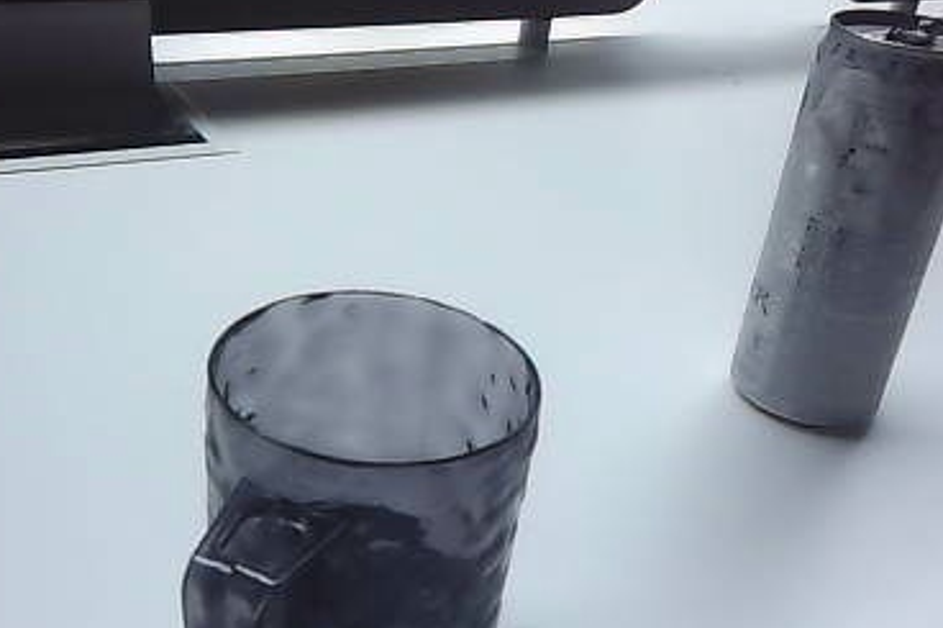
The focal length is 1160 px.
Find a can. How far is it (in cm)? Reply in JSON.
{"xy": [900, 78], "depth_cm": 37.1}
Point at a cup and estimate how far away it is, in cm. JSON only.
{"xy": [370, 416], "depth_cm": 30.7}
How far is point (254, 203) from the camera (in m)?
0.577
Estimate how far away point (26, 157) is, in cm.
60.1
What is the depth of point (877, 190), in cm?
39.0
